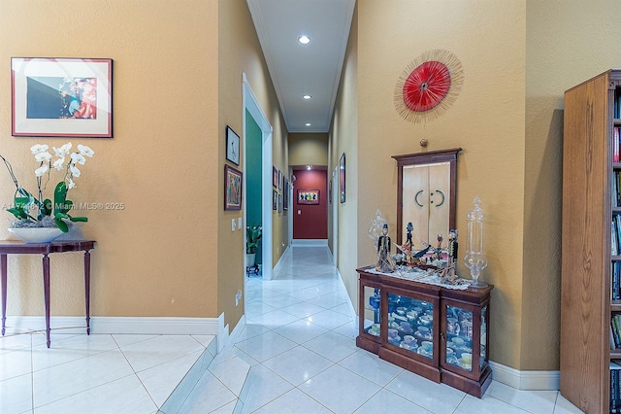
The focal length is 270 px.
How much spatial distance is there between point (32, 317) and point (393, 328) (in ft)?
9.99

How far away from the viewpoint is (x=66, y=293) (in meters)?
2.24

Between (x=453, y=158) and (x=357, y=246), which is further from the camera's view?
(x=357, y=246)

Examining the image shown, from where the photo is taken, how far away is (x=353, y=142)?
3.23m

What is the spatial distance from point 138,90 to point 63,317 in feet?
6.53

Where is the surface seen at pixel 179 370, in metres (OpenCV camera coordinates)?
(-0.84, 1.05, 1.73)

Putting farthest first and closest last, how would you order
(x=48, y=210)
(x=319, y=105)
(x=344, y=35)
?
(x=319, y=105), (x=344, y=35), (x=48, y=210)

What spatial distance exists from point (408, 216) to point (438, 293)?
756mm

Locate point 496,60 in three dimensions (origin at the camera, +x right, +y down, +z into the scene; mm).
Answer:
(1417, -1113, 2041)

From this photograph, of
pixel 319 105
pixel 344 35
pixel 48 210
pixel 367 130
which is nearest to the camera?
pixel 48 210

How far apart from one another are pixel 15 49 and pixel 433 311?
13.1ft

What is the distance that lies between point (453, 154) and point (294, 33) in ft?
9.01

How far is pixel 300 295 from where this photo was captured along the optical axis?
4.01 meters

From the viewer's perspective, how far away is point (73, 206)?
7.33 feet

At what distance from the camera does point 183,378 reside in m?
1.66

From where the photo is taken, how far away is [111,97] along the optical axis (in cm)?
223

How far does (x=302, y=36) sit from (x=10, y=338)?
434 cm

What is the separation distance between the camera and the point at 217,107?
7.34 ft

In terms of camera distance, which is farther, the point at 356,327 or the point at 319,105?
the point at 319,105

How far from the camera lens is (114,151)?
88.5 inches

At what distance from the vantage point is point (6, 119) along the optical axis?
2227mm

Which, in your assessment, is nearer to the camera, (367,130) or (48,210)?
(48,210)

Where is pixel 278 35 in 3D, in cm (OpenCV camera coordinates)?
(-43, -235, 368)
